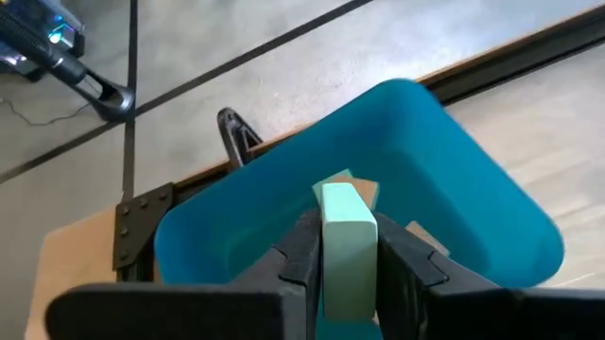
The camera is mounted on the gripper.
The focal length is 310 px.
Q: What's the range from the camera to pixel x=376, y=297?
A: About 3.5 inches
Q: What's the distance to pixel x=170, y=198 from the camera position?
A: About 10.1 inches
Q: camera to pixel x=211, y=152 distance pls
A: About 55.0 inches
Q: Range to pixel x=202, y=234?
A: About 8.6 inches
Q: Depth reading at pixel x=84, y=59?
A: About 85.0 inches
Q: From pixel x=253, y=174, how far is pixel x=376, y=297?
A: About 4.9 inches
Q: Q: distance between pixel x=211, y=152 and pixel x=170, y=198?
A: About 46.7 inches
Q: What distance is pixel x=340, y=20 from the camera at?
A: About 58.9 inches
